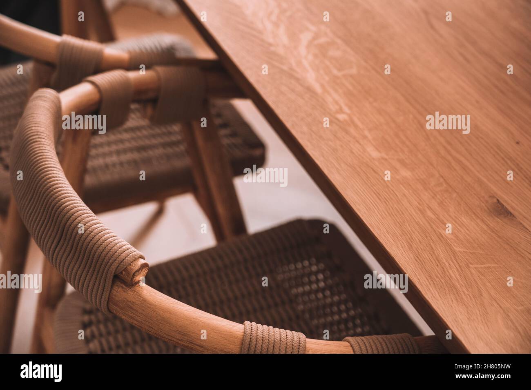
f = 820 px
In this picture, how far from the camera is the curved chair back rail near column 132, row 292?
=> 81.0 cm
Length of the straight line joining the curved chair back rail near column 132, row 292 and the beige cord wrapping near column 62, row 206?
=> 11.3 cm
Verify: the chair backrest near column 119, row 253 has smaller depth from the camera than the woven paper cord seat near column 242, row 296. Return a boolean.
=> true
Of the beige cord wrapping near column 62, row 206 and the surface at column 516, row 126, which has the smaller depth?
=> the beige cord wrapping near column 62, row 206
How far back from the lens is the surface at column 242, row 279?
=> 124.8 cm
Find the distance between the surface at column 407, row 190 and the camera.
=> 95.4 cm
